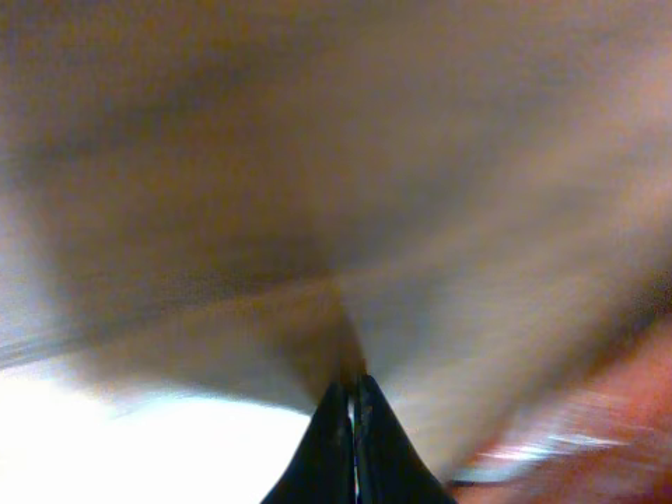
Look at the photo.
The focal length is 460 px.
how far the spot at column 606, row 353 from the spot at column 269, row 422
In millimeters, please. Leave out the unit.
85
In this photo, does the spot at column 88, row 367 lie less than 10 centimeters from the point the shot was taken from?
Yep.
